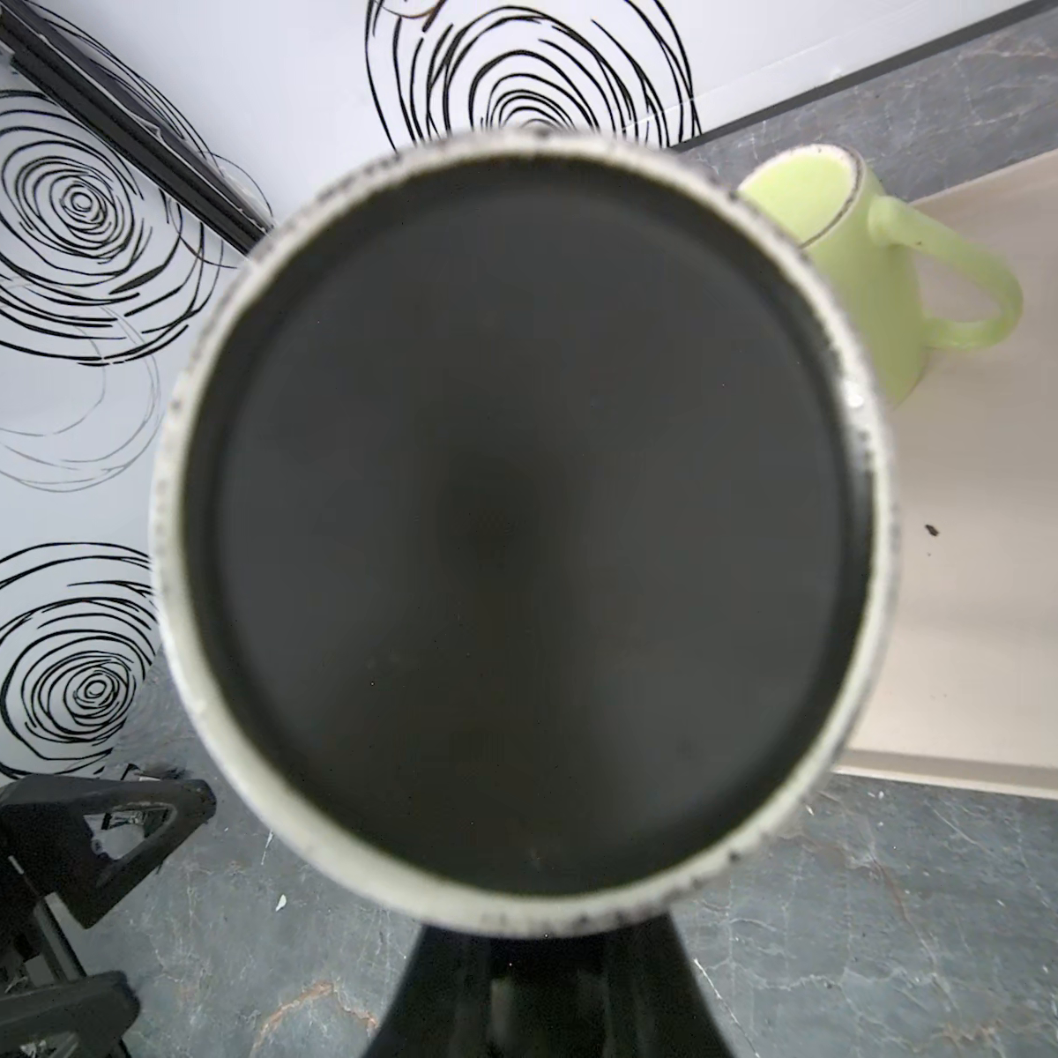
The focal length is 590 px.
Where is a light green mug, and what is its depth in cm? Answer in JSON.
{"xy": [817, 192], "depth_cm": 22.8}
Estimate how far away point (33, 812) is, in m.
0.242
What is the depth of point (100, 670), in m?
0.680
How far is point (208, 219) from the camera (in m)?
0.746
